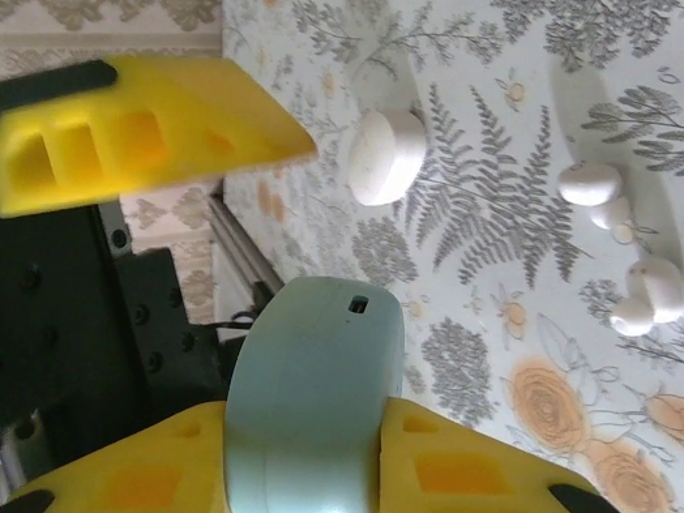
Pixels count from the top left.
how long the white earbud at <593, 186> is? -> 2.5 cm, roughly.
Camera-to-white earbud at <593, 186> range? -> 17.7 cm from the camera.
